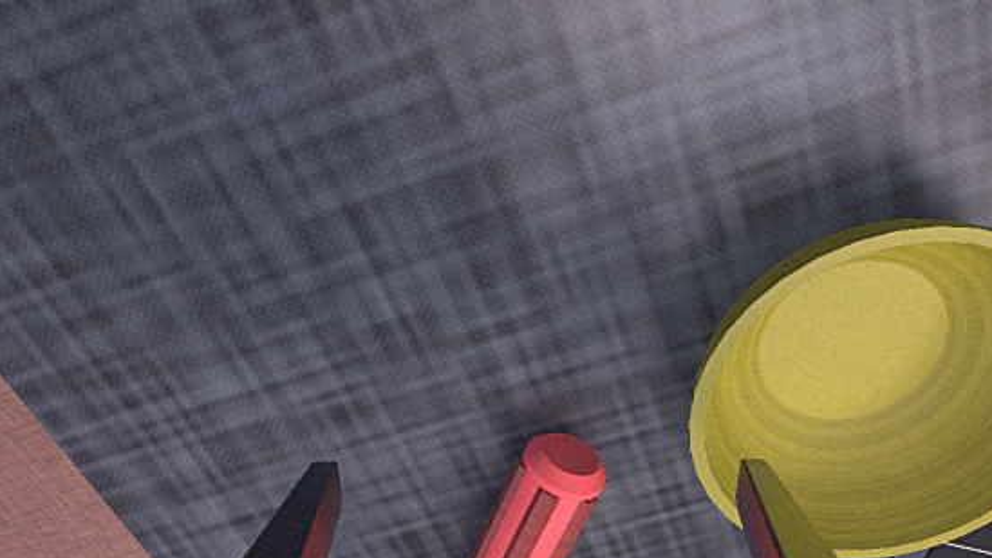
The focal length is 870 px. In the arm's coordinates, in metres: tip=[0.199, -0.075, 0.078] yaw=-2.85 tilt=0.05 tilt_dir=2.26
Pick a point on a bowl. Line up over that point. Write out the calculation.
Bowl: at (900, 381)
Spot straight below the gripper: (534, 331)
Gap right in the picture ≈ 0.088 m
Gap up in the picture ≈ -0.014 m
Picture right, in the arm's axes = (cos(yaw), sin(yaw)) = (cos(-2.85), sin(-2.85)) = (-0.958, -0.287)
Picture up, in the arm's axes = (-sin(yaw), cos(yaw)) = (0.287, -0.958)
Move = gap right × picture right + gap up × picture up = 0.088 × (-0.958, -0.287) + (-0.014) × (0.287, -0.958) = (-0.088, -0.012) m
Target = tip + move = (0.199, -0.075) + (-0.088, -0.012) = (0.111, -0.087) m
Length of the move = √((-0.088)² + (-0.012)²) = 0.089 m
Lined up to begin with (within 0.02 m)? 0.089 ≥ 0.02, so no
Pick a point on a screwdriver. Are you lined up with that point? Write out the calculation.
Screwdriver: at (524, 542)
Spot straight below the gripper: (534, 331)
Gap right in the picture ≈ -0.003 m
Gap up in the picture ≈ -0.046 m
Picture right, in the arm's axes = (cos(yaw), sin(yaw)) = (cos(-2.85), sin(-2.85)) = (-0.958, -0.287)
Picture up, in the arm's axes = (-sin(yaw), cos(yaw)) = (0.287, -0.958)
Move = gap right × picture right + gap up × picture up = -0.003 × (-0.958, -0.287) + (-0.046) × (0.287, -0.958) = (-0.010, 0.045) m
Target = tip + move = (0.199, -0.075) + (-0.010, 0.045) = (0.189, -0.030) m
Length of the move = √((-0.010)² + 0.045²) = 0.046 m
Lined up (within 0.02 m)? 0.046 ≥ 0.02, so no
